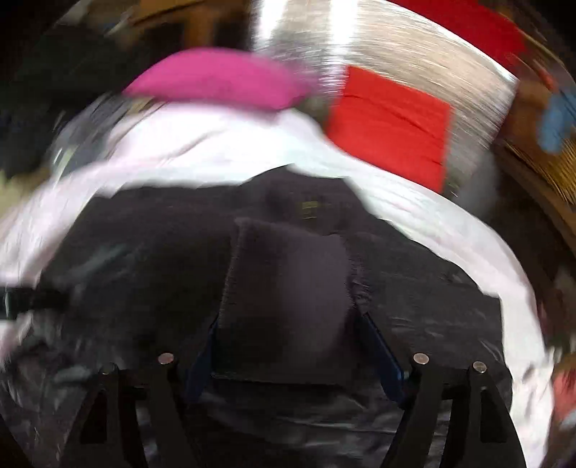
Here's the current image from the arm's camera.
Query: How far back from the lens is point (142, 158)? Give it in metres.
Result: The camera is 0.36 metres from point (142, 158).
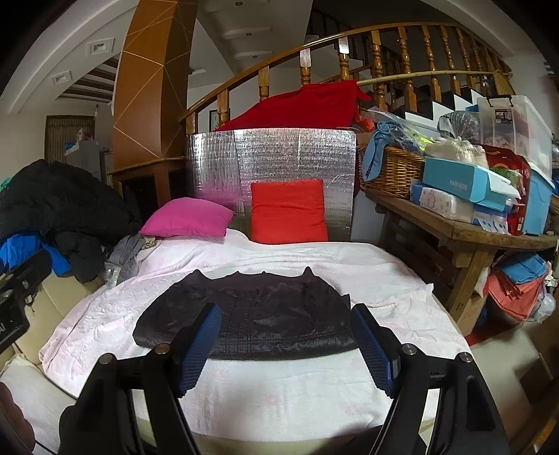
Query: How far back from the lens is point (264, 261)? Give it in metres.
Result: The camera is 0.84 metres from point (264, 261).
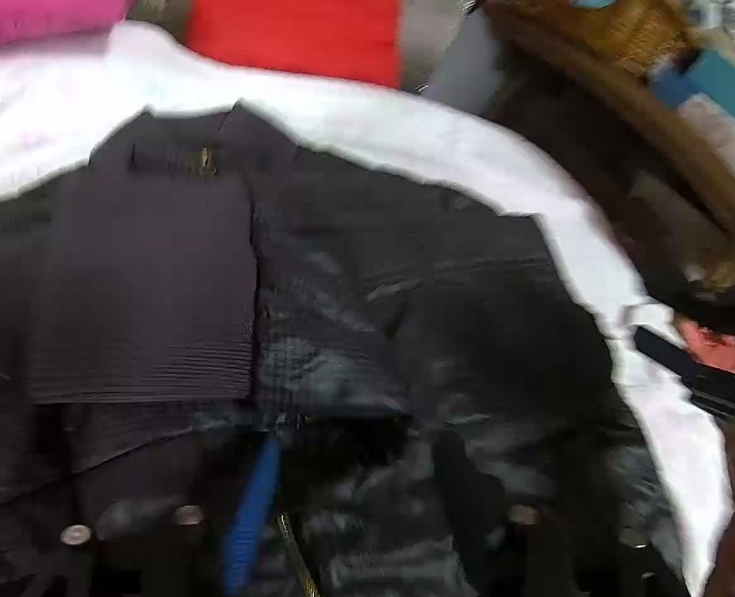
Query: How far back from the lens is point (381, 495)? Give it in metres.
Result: The camera is 0.16 metres from point (381, 495).
